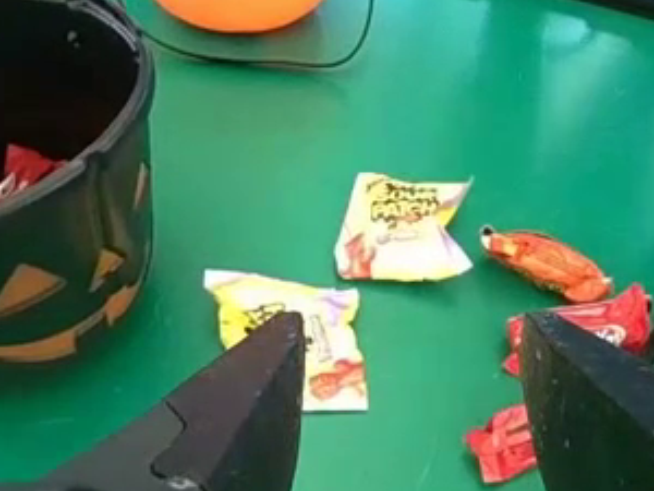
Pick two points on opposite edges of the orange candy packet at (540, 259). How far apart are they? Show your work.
Actual span ≈ 7.4 cm
Edge pixels: (483, 231), (608, 294)
Span in pixels = sqrt((608 - 483)^2 + (294 - 231)^2) = 140 px
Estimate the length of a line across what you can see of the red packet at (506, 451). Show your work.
Actual span ≈ 2.6 cm
Edge pixels: (493, 419), (517, 475)
Span in pixels = sqrt((517 - 493)^2 + (475 - 419)^2) = 61 px
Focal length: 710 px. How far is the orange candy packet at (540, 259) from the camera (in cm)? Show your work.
Distance = focal length * actual span / span in pixels = 710 * 7.4 / 140 = 37.5 cm
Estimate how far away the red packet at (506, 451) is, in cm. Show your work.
Distance = focal length * actual span / span in pixels = 710 * 2.6 / 61 = 30.3 cm
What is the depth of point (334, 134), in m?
0.471
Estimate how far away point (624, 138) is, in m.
0.489
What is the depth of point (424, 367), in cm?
35.4
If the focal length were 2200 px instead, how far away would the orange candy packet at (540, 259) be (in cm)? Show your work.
Distance = focal length * actual span / span in pixels = 2200 * 7.4 / 140 = 116.3 cm
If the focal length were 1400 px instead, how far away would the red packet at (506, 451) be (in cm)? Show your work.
Distance = focal length * actual span / span in pixels = 1400 * 2.6 / 61 = 59.7 cm
